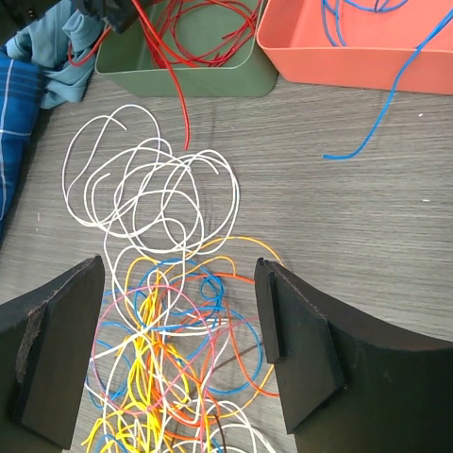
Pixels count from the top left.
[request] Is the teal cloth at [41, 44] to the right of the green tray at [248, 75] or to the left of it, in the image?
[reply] Left
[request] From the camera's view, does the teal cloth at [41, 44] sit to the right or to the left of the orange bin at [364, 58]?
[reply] Left
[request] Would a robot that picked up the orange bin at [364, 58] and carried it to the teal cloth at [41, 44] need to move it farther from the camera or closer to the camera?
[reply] Farther
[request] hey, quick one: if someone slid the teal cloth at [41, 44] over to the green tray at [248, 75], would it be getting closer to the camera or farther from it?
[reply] Closer
